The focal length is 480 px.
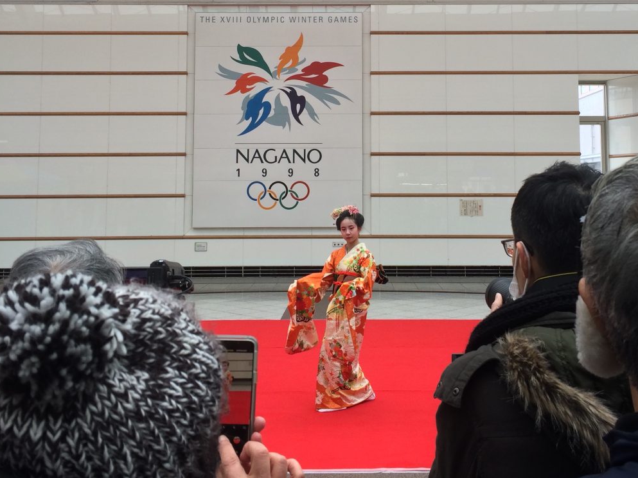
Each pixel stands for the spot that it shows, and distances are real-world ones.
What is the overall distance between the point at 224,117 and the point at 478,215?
513 centimetres

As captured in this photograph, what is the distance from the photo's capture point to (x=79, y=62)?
9174 millimetres

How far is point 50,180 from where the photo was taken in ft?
29.9

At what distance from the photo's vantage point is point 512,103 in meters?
9.15

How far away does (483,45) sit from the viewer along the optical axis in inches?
362

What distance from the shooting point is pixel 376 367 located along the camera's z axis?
4129mm

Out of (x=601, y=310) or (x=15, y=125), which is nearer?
(x=601, y=310)

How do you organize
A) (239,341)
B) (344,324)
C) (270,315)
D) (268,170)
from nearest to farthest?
(239,341)
(344,324)
(270,315)
(268,170)

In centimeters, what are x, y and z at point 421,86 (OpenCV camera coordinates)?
(197, -291, 922)

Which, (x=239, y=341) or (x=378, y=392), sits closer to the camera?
(x=239, y=341)

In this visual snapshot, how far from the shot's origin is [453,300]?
738cm

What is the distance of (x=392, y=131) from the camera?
9.19m

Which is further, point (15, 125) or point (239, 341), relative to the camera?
point (15, 125)

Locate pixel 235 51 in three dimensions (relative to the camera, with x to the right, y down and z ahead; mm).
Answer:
(-1587, -3565, 9192)

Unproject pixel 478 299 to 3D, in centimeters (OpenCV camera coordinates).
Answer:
(248, 94, 751)

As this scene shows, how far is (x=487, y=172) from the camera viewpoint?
29.9ft

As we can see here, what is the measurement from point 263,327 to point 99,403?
17.1 ft

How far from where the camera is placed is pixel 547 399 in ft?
2.63

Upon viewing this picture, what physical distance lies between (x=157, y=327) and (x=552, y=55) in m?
10.5

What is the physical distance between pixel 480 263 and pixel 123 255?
671cm

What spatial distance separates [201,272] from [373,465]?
7164mm

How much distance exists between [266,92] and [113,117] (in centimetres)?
294

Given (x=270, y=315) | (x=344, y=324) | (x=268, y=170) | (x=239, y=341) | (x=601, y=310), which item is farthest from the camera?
(x=268, y=170)
